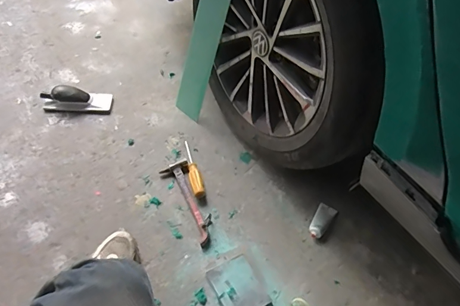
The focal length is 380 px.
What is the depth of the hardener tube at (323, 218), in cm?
94.0
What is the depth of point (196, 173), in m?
1.003
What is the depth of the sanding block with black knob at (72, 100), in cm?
114.1
